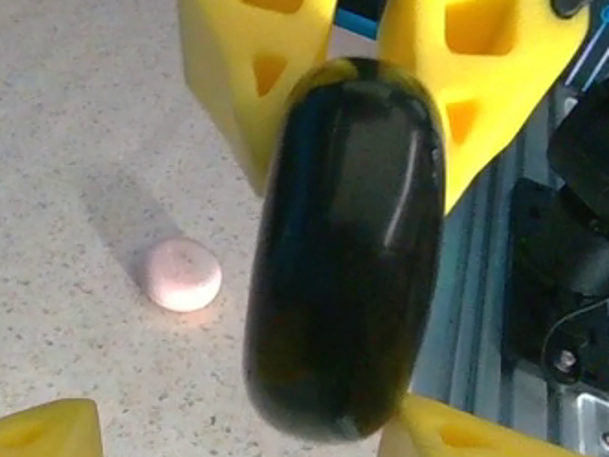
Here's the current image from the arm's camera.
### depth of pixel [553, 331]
478 mm

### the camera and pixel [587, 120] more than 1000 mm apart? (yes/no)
no

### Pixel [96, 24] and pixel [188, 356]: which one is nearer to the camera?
pixel [188, 356]

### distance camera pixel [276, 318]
77 mm

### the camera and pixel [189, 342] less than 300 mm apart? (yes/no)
no

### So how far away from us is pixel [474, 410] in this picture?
439 mm

